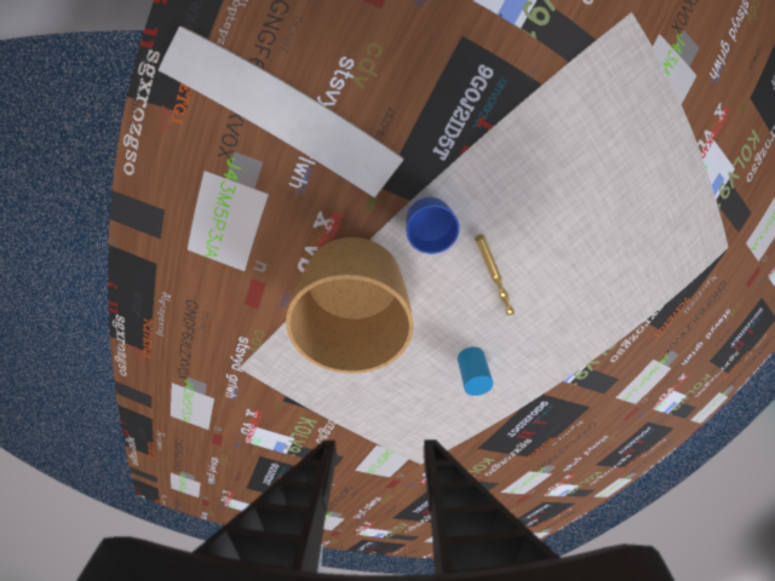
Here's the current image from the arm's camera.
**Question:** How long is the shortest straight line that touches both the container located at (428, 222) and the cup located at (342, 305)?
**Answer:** 18mm

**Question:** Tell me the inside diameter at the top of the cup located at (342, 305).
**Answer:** 78mm

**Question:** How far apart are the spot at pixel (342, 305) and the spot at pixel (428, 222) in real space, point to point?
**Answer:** 97mm

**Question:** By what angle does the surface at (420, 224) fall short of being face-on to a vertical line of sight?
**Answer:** 0°

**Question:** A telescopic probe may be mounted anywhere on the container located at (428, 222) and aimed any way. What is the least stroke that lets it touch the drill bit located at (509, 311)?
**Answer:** 20mm

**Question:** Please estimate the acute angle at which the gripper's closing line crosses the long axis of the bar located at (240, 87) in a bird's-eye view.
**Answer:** 37°

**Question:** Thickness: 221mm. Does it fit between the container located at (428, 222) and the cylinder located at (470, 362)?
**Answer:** no

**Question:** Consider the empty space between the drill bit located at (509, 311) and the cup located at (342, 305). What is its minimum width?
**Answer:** 59mm

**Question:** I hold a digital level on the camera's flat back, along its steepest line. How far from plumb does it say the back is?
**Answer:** 56°

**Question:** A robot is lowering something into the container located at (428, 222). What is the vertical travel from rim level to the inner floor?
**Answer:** 15mm

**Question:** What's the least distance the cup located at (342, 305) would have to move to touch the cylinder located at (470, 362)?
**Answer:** 81mm

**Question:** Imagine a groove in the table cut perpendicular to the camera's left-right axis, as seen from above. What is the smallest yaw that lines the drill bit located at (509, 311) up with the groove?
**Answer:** 25°

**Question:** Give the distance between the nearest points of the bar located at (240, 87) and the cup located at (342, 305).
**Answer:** 33mm

